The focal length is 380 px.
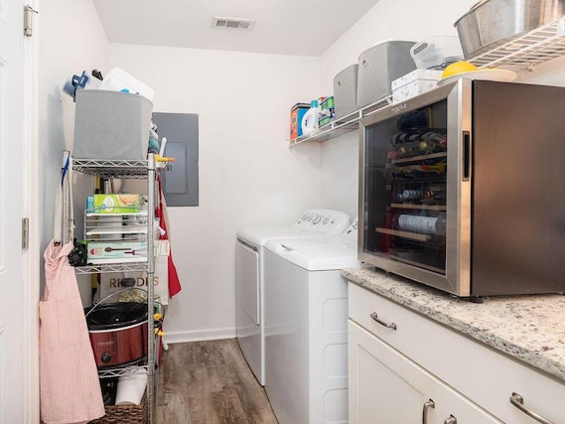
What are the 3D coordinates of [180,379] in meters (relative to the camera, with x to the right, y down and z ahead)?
(-0.68, 1.11, 2.52)

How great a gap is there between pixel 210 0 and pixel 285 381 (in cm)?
225

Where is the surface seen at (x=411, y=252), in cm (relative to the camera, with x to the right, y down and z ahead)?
(42, 13, 126)

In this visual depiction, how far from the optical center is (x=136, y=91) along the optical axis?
1855 millimetres

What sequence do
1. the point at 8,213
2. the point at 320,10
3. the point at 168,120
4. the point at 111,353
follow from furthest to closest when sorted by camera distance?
the point at 168,120 > the point at 320,10 > the point at 111,353 > the point at 8,213

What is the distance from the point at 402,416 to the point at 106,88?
1.79 metres

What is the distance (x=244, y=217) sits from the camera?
128 inches

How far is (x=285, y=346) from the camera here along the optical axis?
6.33 feet

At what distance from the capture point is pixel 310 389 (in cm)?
161

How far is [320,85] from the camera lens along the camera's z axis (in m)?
3.40

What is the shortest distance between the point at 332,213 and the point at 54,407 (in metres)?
1.87

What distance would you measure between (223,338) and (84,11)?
2542 mm

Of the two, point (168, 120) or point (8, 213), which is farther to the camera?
point (168, 120)

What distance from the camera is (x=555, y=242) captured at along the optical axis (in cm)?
103

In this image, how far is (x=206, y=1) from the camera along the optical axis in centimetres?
237

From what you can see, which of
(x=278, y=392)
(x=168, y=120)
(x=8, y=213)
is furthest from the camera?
(x=168, y=120)

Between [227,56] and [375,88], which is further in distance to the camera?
[227,56]

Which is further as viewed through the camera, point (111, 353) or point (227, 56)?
point (227, 56)

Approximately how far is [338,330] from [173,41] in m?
2.51

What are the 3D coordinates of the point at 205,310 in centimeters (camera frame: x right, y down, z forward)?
(-65, 82, 319)

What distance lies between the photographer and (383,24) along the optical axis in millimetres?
2378

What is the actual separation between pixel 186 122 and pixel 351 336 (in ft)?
7.46

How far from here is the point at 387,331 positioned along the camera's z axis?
4.07ft
